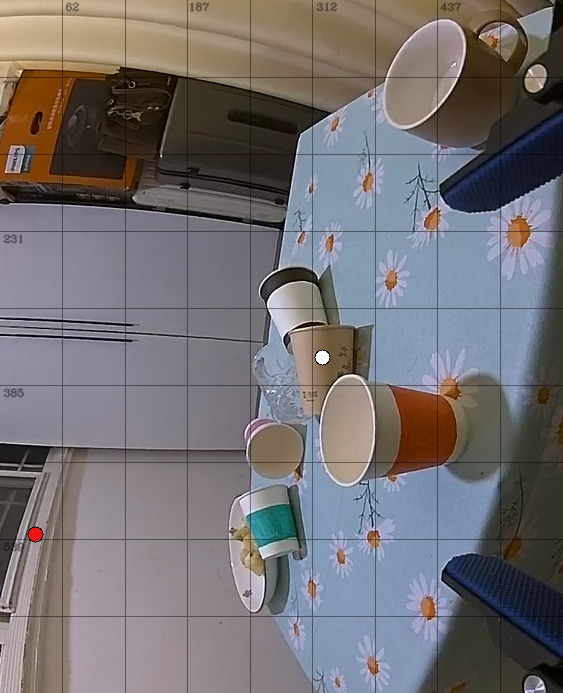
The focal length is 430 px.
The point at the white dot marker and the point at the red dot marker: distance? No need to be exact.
Approximately 117 centimetres.

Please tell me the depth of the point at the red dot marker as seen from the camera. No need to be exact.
About 107 centimetres from the camera.

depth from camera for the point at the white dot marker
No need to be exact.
Roughly 42 centimetres.

